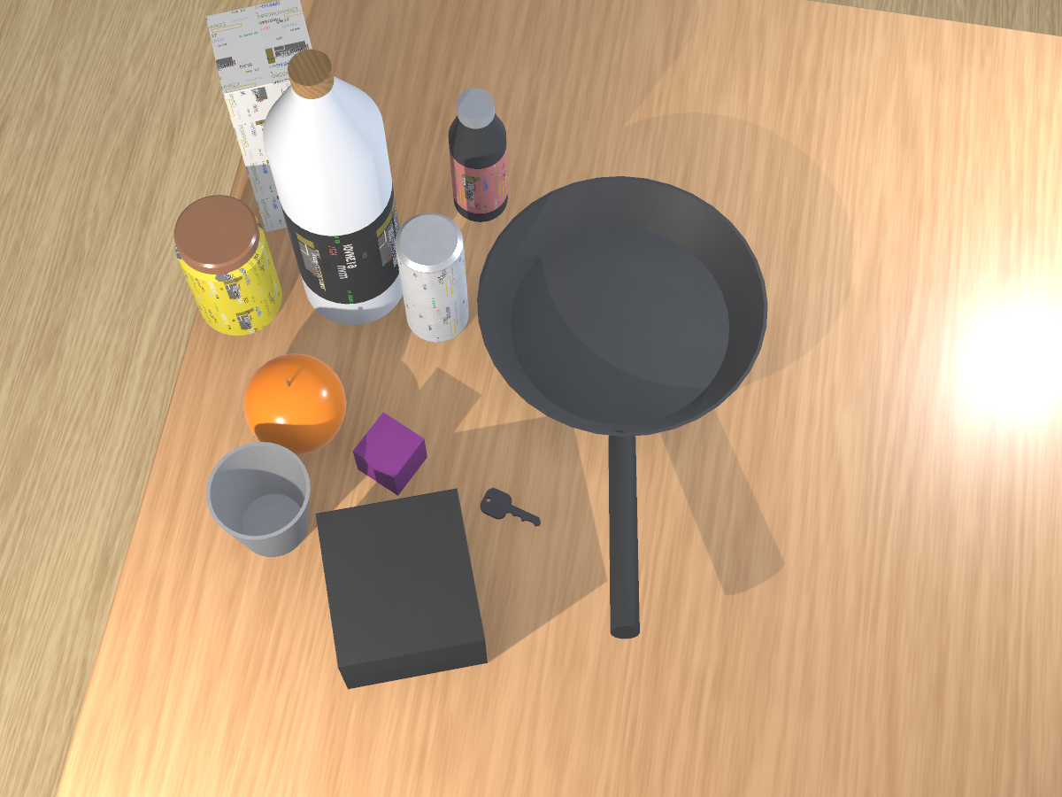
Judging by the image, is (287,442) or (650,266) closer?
(287,442)

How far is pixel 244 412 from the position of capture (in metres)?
1.28

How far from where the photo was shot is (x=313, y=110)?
1.11 meters

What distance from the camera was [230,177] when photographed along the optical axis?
2121 mm

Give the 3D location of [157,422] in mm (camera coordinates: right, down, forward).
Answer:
(-464, 30, 1982)

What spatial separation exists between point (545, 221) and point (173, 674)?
484 mm

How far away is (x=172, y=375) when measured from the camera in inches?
79.03

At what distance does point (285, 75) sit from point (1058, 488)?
0.70 metres

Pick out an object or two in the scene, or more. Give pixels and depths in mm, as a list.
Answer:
- can (433, 276): 1236 mm
- box (401, 589): 1191 mm

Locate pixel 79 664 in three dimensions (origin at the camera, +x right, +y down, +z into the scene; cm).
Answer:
(-52.8, 31.1, 186.1)

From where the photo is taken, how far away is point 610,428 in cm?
129.0

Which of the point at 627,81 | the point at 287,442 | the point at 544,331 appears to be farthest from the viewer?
the point at 627,81

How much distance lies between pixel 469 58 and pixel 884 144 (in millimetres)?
385

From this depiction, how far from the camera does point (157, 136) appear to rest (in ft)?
7.04

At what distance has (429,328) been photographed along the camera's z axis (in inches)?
52.04

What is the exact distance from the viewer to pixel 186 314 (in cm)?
204.1

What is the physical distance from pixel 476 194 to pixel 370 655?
0.41 metres

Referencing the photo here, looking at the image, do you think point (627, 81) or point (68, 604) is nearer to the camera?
point (627, 81)
